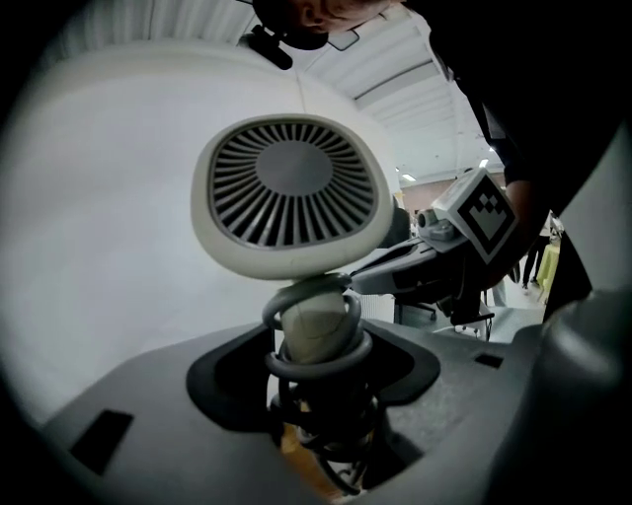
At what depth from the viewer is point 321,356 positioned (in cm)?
7.5

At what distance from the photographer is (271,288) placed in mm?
812

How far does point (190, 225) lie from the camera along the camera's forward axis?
1.894 feet

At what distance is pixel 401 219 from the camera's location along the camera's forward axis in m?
0.901
